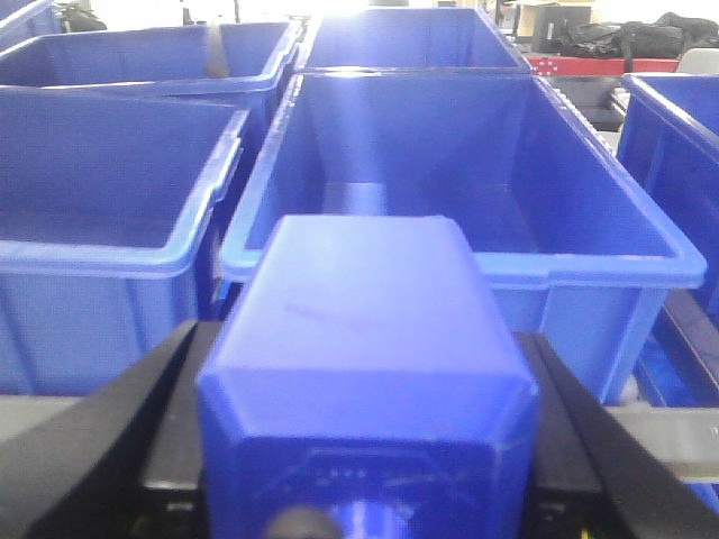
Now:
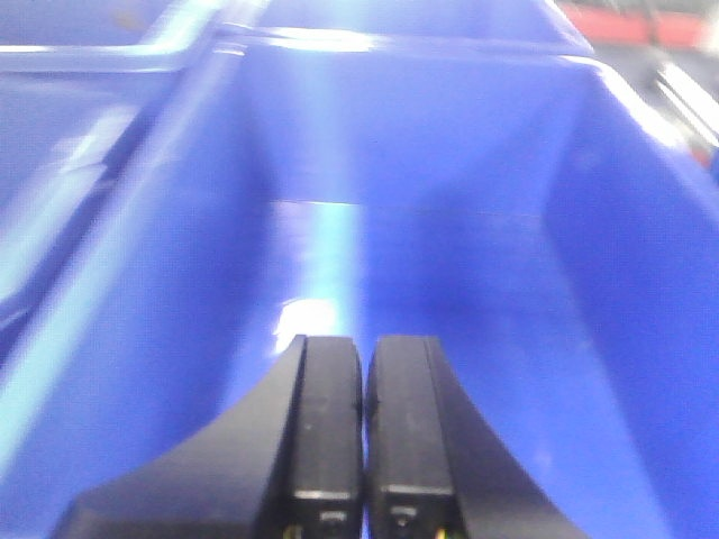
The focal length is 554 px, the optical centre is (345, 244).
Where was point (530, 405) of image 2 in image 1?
hidden
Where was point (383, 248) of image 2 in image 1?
[401, 208]
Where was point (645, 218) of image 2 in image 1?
[560, 161]
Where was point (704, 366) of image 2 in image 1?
[588, 229]
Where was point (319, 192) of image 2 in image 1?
[355, 176]
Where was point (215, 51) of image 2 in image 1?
[287, 83]
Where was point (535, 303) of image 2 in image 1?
[504, 232]
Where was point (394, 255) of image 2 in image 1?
[409, 211]
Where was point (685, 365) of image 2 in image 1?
[581, 234]
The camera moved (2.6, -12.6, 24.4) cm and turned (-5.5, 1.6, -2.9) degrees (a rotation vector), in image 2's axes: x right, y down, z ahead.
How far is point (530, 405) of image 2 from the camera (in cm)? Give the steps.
In image 1: hidden, so can't triangulate
Depth ≈ 39.5 cm
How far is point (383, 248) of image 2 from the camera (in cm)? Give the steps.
In image 1: (401, 208)
Lens distortion: small
Corrected for the turn = (401, 208) rotated by (5.5, -1.6, 2.9) degrees = (389, 157)
Shift in y = 157 − 248 = -91 px
Pixels from centre = 157 − 244 = -87 px
Depth = (focal length × move down − pixels from centre × move ahead) ÷ shift = (554 × (-12.6) − (-87) × 24.4) ÷ (-91) = (-6980.4 − (-2122.8)) ÷ (-91) = -4857.6 ÷ (-91) = 53.4 cm
